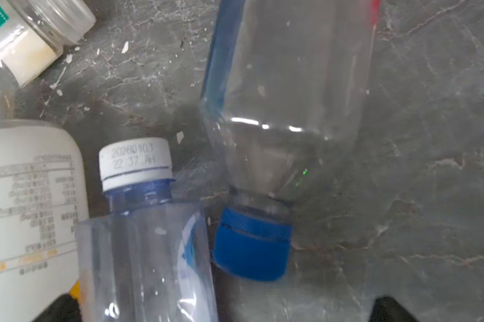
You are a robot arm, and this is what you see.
Is the blue cap at pixel column 253, row 239 too wide to fit in the gripper, which opens to 1.4 centimeters? Return a boolean. -> true
To get the blue cap at pixel column 253, row 239 over to the white cap at pixel column 134, row 161, would it have to go right or left in the image? -> left
In this photo, which way must the white cap at pixel column 134, row 161 travel vertically to reach the blue cap at pixel column 253, row 239: up or down? -> down
